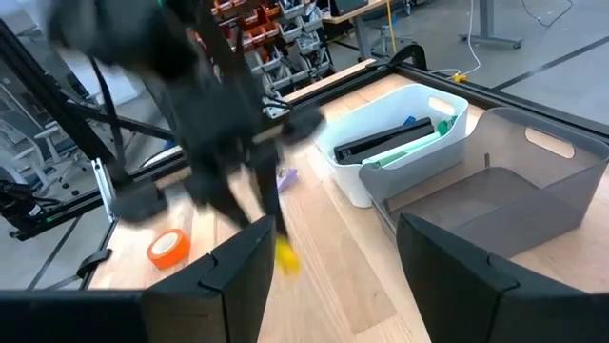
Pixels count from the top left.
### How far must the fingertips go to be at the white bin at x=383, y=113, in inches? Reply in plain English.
That's about 16.9 inches.

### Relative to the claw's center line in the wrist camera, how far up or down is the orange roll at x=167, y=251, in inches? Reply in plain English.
8.5 inches down relative to the gripper axis.

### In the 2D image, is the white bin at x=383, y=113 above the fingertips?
Yes.

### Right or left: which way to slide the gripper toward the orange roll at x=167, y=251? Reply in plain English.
The answer is left.

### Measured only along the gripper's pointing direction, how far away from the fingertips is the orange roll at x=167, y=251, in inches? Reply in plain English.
11.8 inches along the approach axis.

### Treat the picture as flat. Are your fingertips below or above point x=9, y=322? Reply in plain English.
The fingertips appear above point x=9, y=322 in the picture.

